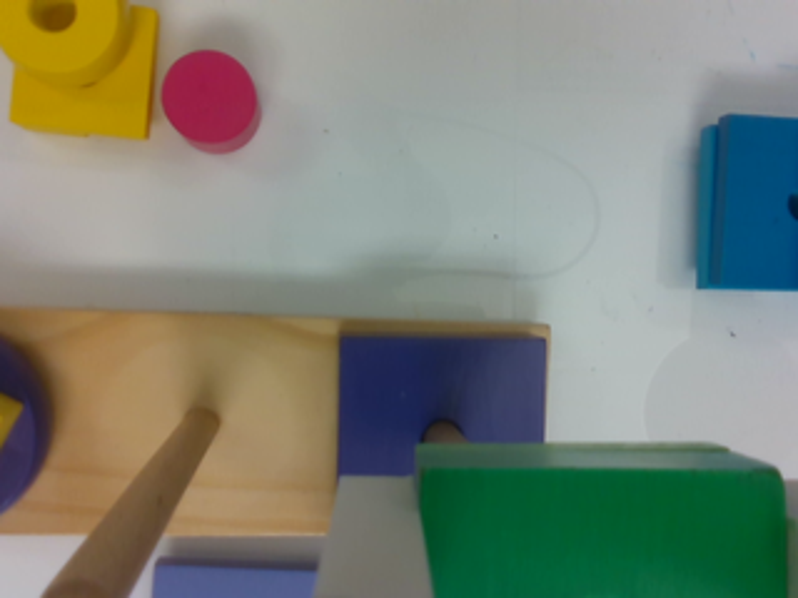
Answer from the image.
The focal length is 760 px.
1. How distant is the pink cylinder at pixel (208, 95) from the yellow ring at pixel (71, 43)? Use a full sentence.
The distance of the yellow ring at pixel (71, 43) from the pink cylinder at pixel (208, 95) is about 1.9 inches.
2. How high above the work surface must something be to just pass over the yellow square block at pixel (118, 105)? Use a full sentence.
Measured up from the work surface, the highest point of the yellow square block at pixel (118, 105) is at 0.8 inches.
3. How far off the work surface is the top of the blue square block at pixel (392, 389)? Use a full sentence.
The top of the blue square block at pixel (392, 389) is 1.5 inches above the work surface.
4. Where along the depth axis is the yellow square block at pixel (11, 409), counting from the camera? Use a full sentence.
As far as I can tell, the yellow square block at pixel (11, 409) is 10.4 inches from the camera.
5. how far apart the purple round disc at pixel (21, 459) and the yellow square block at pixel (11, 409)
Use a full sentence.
From the purple round disc at pixel (21, 459) to the yellow square block at pixel (11, 409) it is 0.9 inches.
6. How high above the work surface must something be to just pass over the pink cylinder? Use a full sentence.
The top of the pink cylinder is 1.0 inches above the work surface.
